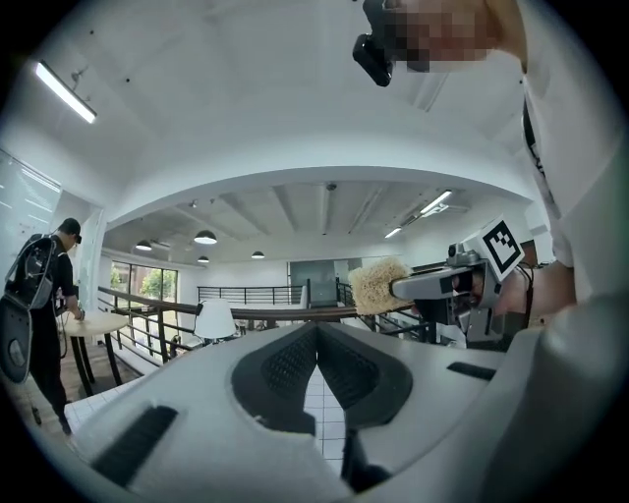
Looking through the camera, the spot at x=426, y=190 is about 144.5 inches away.
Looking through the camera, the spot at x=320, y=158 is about 49.2 inches away.
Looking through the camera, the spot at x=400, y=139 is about 51.2 inches away.
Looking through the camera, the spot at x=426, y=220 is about 228.2 inches away.
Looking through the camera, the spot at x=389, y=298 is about 7.0 inches away.
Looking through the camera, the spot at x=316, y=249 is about 283.8 inches away.
